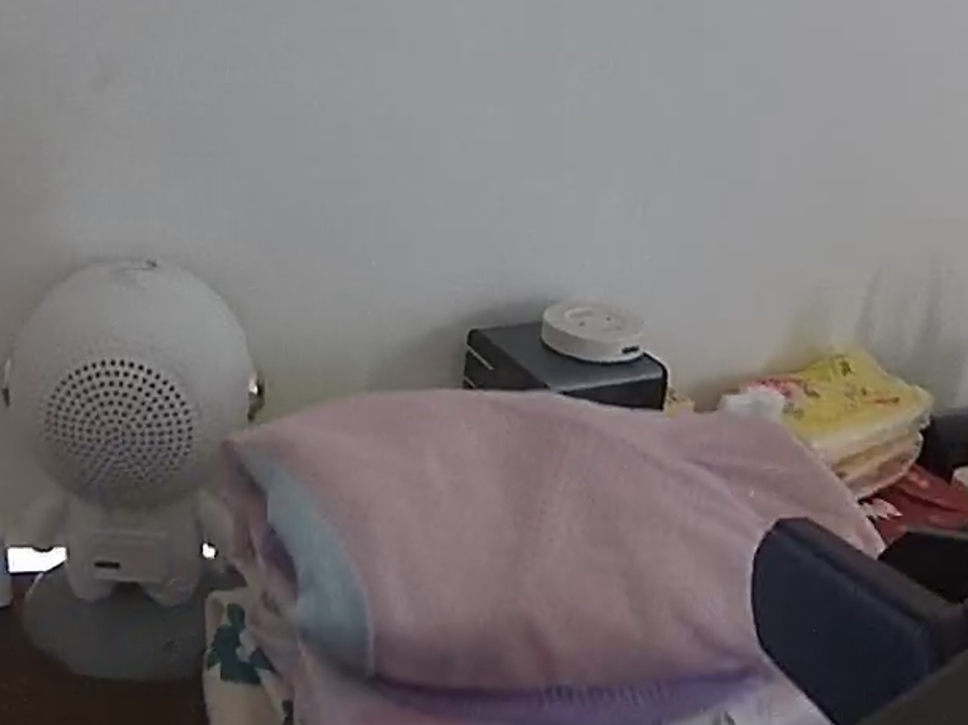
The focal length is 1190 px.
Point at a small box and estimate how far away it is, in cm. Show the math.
Position in the image: (510, 357)
Endpoints: (466, 350), (664, 373)
Apparent size = √((664 − 466)² + (373 − 350)²) = 199 px
Physical size ≈ 7.3 cm
Depth = focal length × physical size / apparent size = 1190 × 7.3 / 199 = 43.7 cm
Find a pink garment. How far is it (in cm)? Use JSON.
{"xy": [527, 543], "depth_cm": 25.5}
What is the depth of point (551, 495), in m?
0.265
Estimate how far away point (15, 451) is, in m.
0.415
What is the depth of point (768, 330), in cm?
48.4
